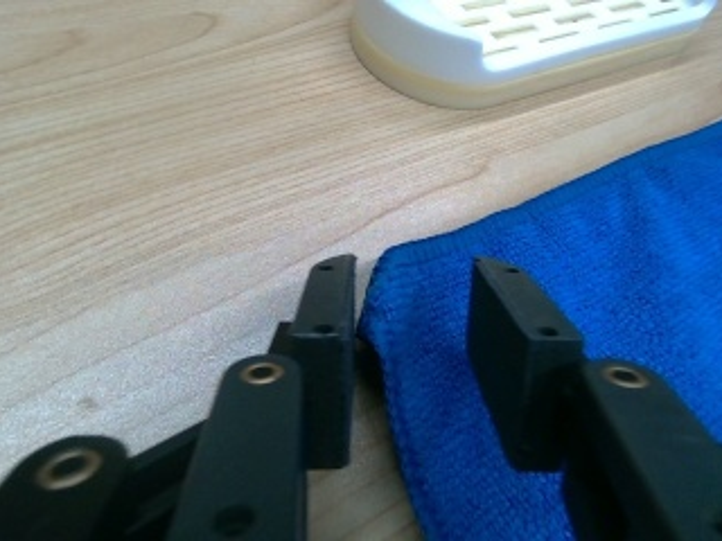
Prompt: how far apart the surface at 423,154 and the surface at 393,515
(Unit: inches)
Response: about 4 in

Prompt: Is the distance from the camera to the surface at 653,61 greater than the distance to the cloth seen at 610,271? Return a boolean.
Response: true

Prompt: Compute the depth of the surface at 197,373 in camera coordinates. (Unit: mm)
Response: about 103 mm

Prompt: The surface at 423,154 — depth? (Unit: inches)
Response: about 6 in

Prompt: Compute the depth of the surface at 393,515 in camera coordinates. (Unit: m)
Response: about 0.09 m

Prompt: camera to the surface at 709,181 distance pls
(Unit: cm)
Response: about 16 cm

